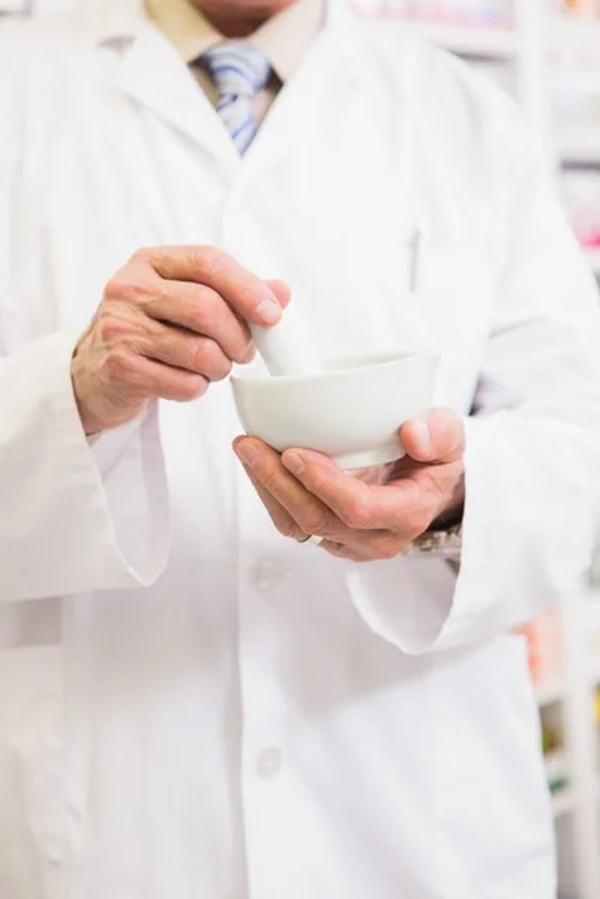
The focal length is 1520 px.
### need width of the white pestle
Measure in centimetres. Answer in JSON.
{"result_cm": 3.3}

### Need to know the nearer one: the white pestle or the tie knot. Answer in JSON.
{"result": "white pestle"}

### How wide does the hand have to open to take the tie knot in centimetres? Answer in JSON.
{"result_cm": 4.3}

